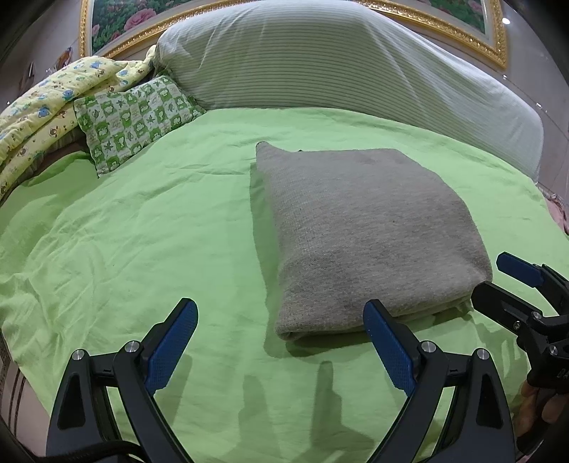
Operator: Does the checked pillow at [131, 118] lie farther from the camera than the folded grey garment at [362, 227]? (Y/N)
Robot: Y
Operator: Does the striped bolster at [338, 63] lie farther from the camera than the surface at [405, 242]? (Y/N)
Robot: Y
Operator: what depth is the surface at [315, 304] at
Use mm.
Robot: 151
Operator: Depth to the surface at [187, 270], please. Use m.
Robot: 0.220
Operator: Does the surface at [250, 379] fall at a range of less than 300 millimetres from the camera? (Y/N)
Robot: Y
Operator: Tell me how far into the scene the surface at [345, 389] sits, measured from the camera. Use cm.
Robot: 13.5
